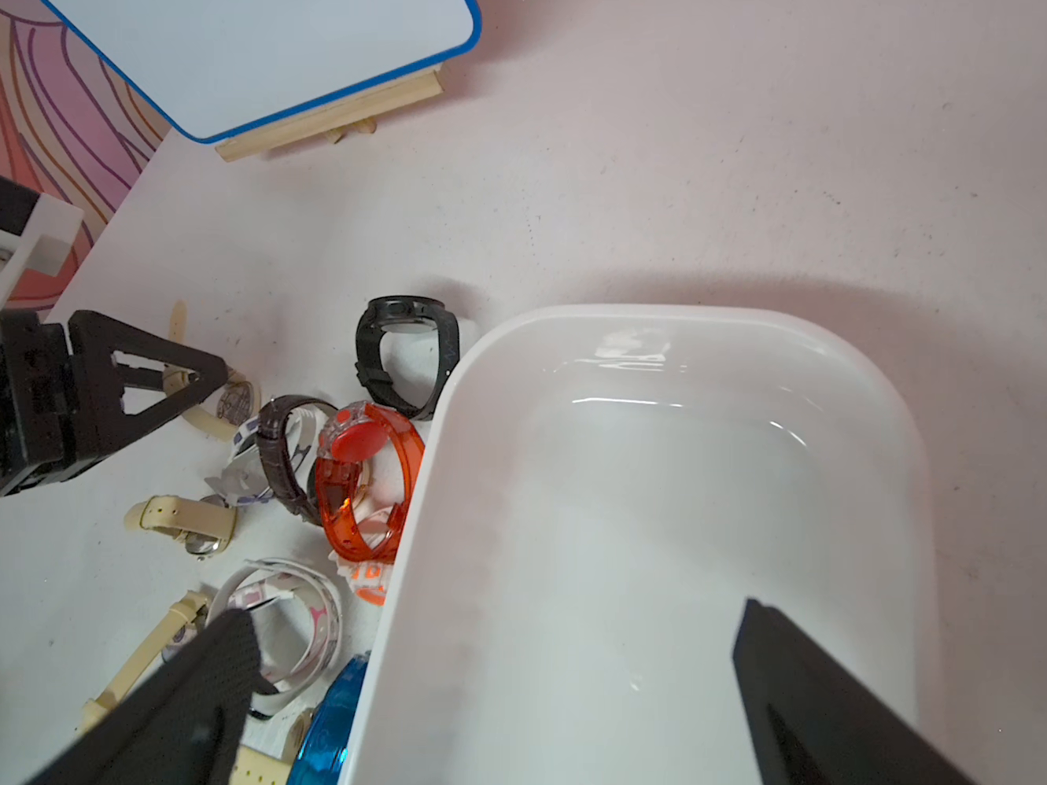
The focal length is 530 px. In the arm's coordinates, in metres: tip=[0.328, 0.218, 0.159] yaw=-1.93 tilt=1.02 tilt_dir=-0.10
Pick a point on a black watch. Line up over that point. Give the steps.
Black watch: pixel (399, 311)
Spot straight below the gripper: (645, 647)
Error right in the picture ~ -0.109 m
Error up in the picture ~ 0.149 m
Picture right, in the arm's axes = (cos(yaw), sin(yaw)) = (cos(-1.93), sin(-1.93)) = (-0.352, -0.936)
Picture up, in the arm's axes = (-sin(yaw), cos(yaw)) = (0.936, -0.352)
Move = error right * picture right + error up * picture up = -0.109 * (-0.352, -0.936) + 0.149 * (0.936, -0.352) = (0.178, 0.050) m
New position = tip + move = (0.328, 0.218) + (0.178, 0.050) = (0.506, 0.268) m
Length of the move = sqrt(0.178**2 + 0.050**2) = 0.185 m
Already lined up (within 0.02 m)? 0.185 >= 0.02, so no
